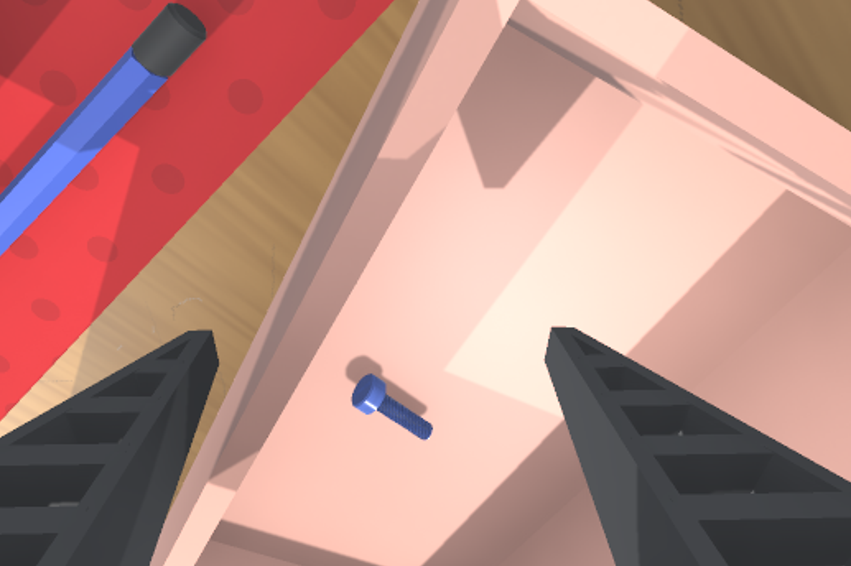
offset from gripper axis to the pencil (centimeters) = 8.1 left, 2.9 up
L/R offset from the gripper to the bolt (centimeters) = 0.3 left
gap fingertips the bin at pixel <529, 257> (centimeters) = 5.5
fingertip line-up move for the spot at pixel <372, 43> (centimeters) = 0.2 left, 5.7 up
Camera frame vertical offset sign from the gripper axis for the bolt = down
